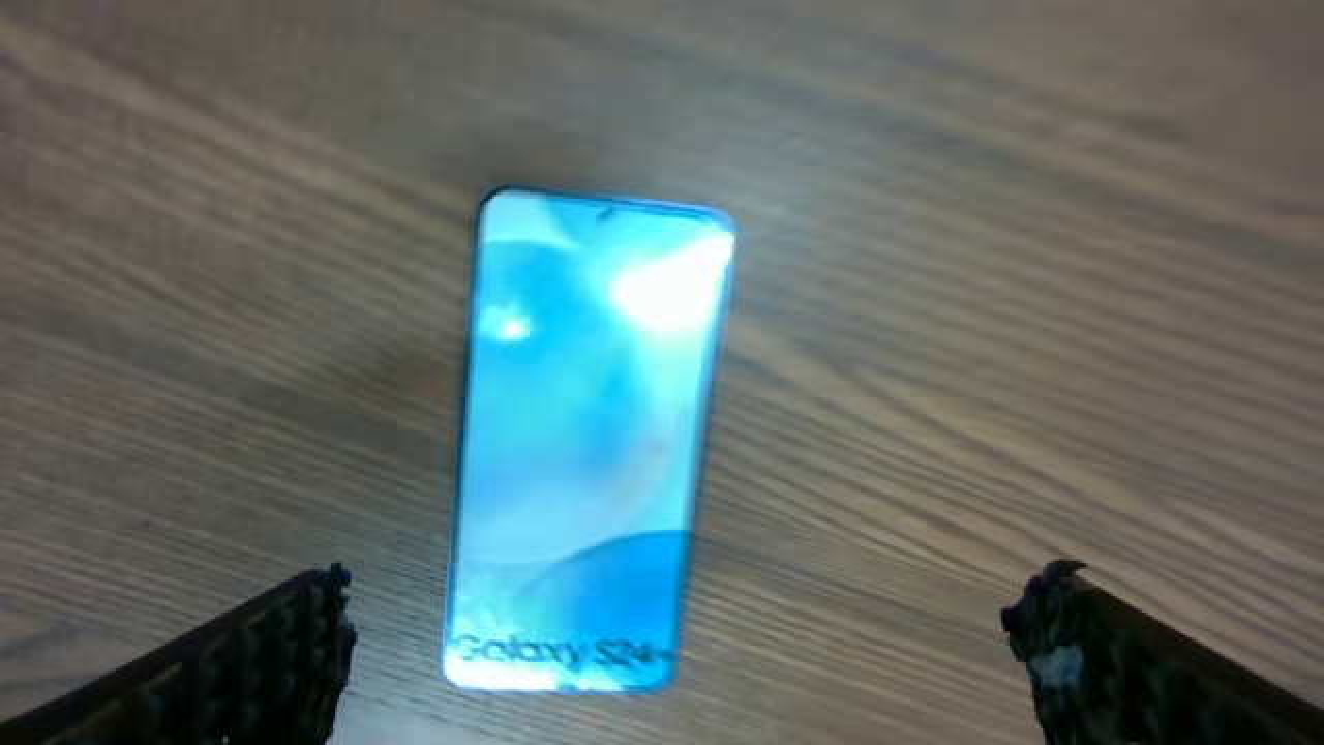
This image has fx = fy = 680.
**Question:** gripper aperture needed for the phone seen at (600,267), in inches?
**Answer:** 2.9 in, roughly.

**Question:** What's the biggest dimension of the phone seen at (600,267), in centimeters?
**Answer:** My estimate is 15.7 cm.

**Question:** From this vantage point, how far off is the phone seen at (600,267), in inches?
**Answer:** The depth is 8.0 in.

